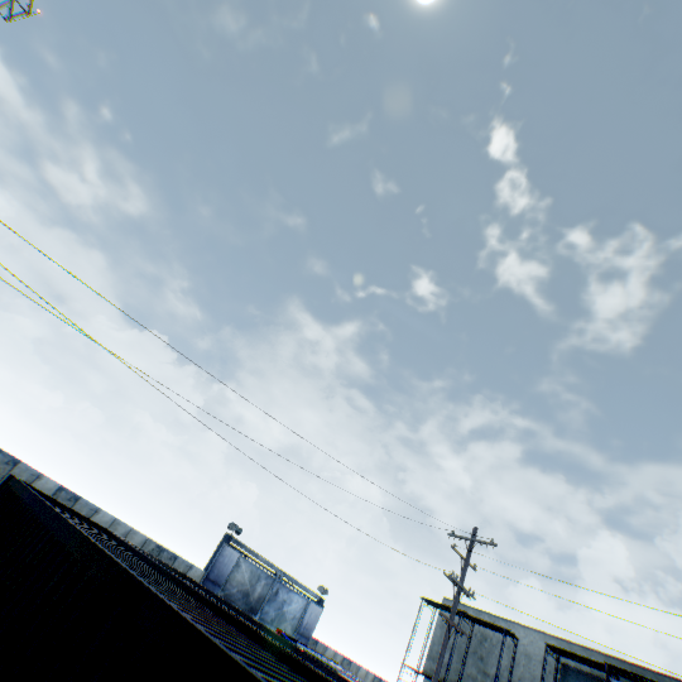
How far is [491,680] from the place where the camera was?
986 inches

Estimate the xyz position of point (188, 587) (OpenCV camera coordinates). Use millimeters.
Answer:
(-2430, 3932, 6279)

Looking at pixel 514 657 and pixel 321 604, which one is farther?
pixel 321 604

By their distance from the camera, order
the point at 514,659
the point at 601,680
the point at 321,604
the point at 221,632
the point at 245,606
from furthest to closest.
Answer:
the point at 321,604, the point at 245,606, the point at 514,659, the point at 601,680, the point at 221,632

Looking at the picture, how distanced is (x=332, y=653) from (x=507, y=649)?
15183 millimetres

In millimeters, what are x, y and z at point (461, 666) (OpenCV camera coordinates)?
(7899, 21355, 25700)

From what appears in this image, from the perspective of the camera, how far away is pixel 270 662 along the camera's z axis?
12.2ft

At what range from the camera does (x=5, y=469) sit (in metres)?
20.9

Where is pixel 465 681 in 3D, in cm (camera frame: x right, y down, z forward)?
(820, 2248, 2581)

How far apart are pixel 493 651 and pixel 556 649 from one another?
490 centimetres

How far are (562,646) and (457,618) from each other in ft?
23.2

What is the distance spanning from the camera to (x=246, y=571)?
29.0m

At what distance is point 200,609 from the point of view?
4817 mm

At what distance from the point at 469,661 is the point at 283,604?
45.3 ft

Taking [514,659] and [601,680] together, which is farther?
[514,659]

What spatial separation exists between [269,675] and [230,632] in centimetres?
161

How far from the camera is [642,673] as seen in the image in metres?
21.4

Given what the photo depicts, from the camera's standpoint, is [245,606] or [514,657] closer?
[514,657]

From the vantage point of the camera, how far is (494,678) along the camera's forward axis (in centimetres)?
2286

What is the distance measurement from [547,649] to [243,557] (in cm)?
2021

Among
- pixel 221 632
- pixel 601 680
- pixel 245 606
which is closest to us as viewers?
pixel 221 632

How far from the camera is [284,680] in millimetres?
3114

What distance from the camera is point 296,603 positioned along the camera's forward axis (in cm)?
3132
